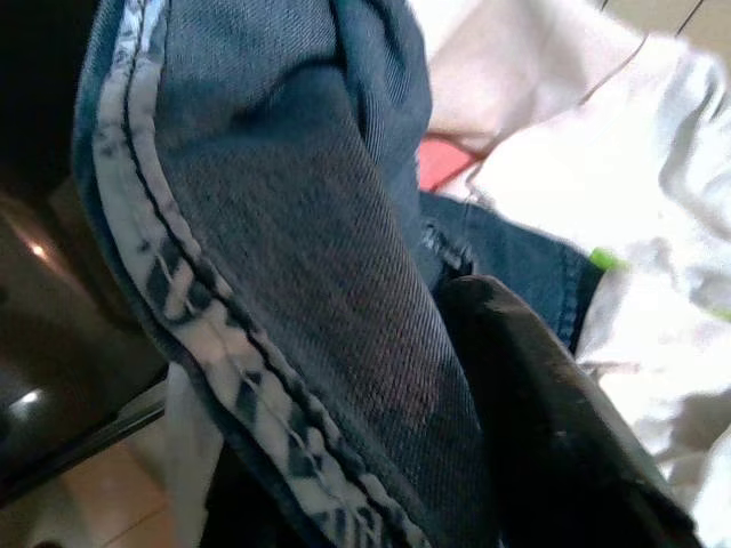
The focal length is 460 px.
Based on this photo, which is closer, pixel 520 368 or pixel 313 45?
pixel 520 368

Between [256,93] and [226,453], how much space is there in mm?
59

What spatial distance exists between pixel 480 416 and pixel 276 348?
0.096 ft

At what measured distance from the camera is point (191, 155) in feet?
0.219

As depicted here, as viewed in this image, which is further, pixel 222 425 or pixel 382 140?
pixel 382 140

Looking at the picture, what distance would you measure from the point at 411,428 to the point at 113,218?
0.159 feet

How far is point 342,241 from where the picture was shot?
0.227 ft

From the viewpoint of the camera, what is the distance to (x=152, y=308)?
0.061m

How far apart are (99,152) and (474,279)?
0.063m

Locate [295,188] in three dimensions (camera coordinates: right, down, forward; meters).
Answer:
(-0.011, -0.012, 0.070)

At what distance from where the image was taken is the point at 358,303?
0.218ft

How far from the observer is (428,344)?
0.214 ft

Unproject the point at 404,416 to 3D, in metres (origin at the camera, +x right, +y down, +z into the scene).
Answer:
(0.005, 0.020, 0.061)

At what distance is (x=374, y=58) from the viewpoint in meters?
0.090

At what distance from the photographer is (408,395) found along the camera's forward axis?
6.2 centimetres

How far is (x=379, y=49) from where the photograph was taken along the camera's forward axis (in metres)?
0.091

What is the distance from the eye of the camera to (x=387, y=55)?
3.67 inches

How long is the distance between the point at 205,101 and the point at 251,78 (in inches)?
0.45

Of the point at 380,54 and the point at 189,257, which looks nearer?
the point at 189,257

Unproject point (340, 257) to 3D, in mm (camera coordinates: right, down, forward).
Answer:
(-4, -1, 69)
